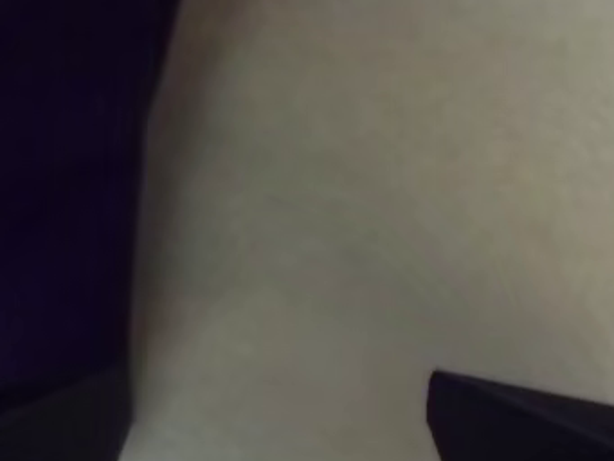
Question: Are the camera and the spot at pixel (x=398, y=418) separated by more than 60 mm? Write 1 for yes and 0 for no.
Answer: 1

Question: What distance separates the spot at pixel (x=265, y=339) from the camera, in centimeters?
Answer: 15.6 cm.

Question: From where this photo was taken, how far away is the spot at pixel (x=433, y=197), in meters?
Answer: 0.169 m.

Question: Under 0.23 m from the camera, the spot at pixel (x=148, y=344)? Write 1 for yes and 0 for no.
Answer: 1

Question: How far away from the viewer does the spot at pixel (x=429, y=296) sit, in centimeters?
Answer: 16.2 cm.

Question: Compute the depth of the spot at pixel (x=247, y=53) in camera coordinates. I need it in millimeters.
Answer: 177 mm.

